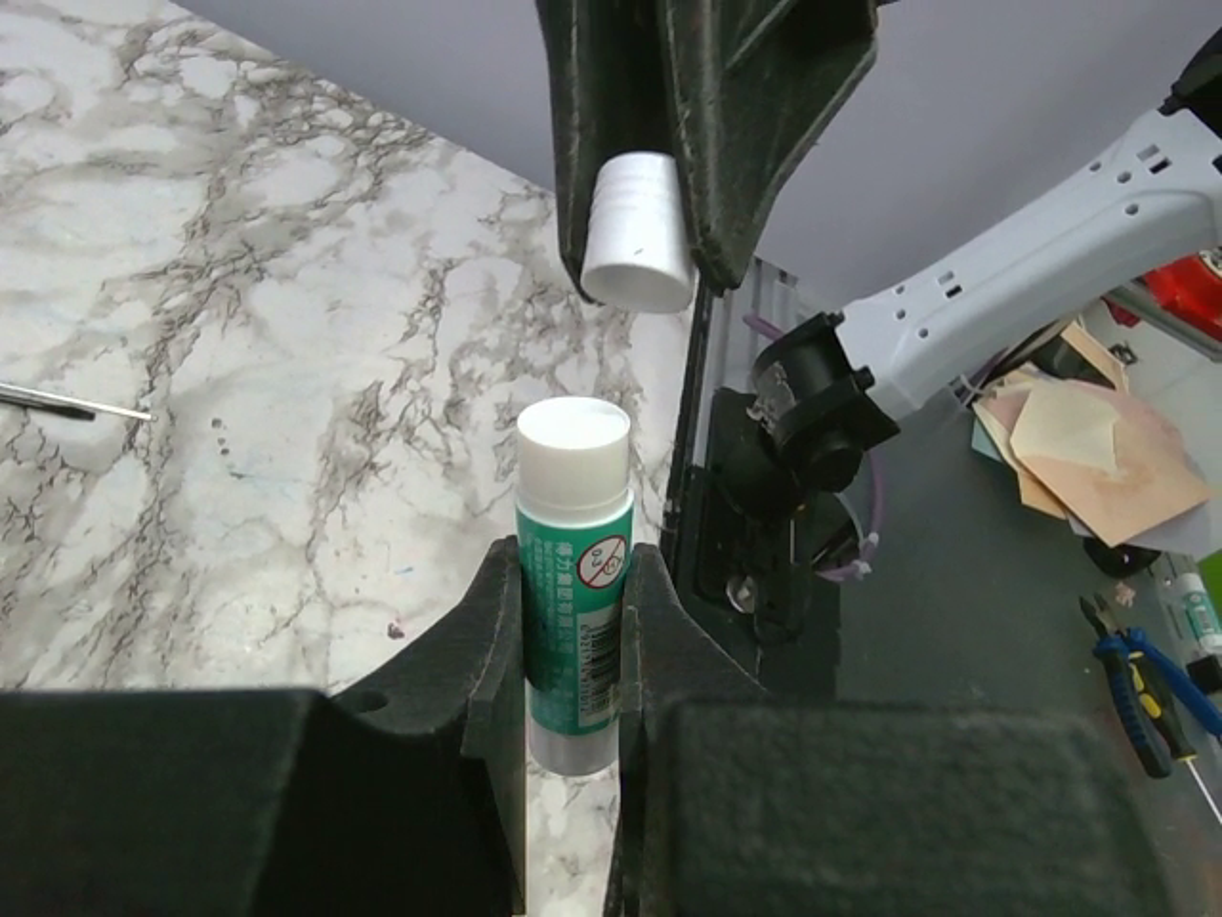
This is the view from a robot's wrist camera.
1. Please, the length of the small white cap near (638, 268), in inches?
It measures roughly 1 in.
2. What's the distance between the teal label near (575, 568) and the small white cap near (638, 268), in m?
About 0.05 m, straight-line.
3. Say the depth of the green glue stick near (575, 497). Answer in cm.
The green glue stick near (575, 497) sits about 11 cm away.
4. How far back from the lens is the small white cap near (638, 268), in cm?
Its depth is about 12 cm.
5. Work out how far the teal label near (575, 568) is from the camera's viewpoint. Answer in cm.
I'd say 12 cm.
